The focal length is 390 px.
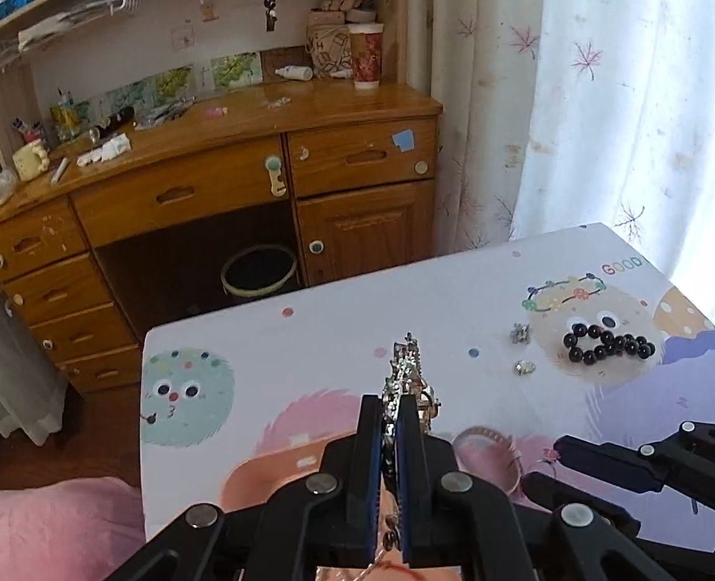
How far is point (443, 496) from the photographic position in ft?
0.223

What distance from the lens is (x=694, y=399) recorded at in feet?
0.954

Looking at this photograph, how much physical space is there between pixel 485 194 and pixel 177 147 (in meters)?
0.642

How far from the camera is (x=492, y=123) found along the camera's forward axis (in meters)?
0.661

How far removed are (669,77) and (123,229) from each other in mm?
1044

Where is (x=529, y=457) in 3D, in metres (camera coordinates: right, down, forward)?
(0.142, 0.141, 0.283)

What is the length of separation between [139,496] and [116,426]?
66.9 cm

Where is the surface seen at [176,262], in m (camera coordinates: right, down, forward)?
(-0.581, -0.092, 1.154)

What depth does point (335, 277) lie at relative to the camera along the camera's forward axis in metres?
1.021

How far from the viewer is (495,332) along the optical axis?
390 millimetres

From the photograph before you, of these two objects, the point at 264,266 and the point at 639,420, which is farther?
the point at 264,266

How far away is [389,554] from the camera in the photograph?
0.770ft

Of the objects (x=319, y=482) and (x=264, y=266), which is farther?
(x=264, y=266)

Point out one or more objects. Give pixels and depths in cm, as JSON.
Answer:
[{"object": "worktop", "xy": [337, 332], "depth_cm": 40.6}]

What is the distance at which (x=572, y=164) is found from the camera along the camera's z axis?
1.768 ft

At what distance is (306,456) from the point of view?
27.0 cm

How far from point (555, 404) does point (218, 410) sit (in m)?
0.316

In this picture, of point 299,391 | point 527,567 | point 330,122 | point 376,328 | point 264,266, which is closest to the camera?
point 527,567
